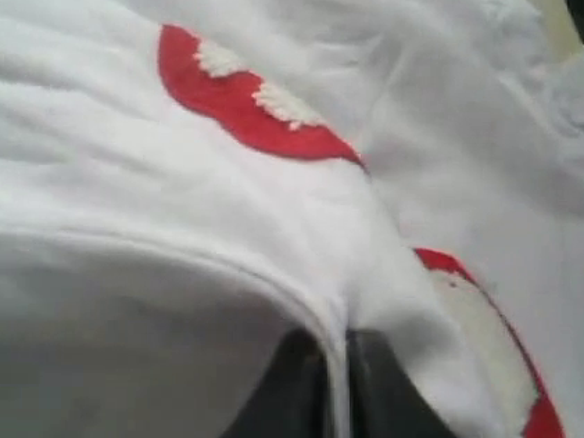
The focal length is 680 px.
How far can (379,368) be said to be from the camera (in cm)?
10.0

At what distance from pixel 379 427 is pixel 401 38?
216mm

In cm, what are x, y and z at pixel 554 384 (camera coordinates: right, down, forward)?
(9.2, 5.8, 23.7)

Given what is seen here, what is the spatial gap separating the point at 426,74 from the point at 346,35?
36 mm

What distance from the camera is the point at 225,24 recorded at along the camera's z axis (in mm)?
261

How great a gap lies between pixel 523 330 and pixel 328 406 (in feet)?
0.54

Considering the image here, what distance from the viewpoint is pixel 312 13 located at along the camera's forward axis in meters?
0.27

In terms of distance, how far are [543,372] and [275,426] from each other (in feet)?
0.59

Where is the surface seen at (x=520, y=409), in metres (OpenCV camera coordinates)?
(0.076, 0.063, 0.226)

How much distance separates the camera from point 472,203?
26.3 cm

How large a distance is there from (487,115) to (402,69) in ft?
0.13

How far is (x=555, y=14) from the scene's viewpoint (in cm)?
32.8

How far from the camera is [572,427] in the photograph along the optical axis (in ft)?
0.76

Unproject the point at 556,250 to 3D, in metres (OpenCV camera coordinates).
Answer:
(0.104, 0.012, 0.266)

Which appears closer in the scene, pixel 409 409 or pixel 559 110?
pixel 409 409

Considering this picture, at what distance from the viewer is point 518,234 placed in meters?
0.26

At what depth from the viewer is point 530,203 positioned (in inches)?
10.71

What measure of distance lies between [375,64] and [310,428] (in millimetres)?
209

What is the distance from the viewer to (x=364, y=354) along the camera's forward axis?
0.343 feet
